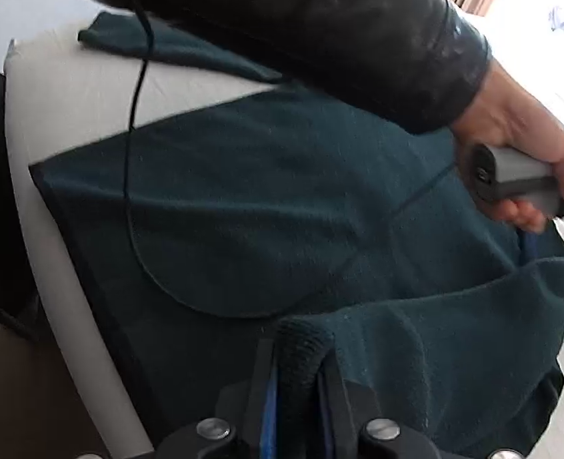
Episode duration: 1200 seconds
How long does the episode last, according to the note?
The episode lasts 1200 seconds.
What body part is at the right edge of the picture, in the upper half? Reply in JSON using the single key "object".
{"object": "hand"}
Say how much deeper the spot at pixel (515, 22) sits than the point at (265, 209).
approximately 2170mm
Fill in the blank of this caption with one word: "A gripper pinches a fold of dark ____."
Fabric
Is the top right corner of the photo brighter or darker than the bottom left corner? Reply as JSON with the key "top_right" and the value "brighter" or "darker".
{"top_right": "brighter"}
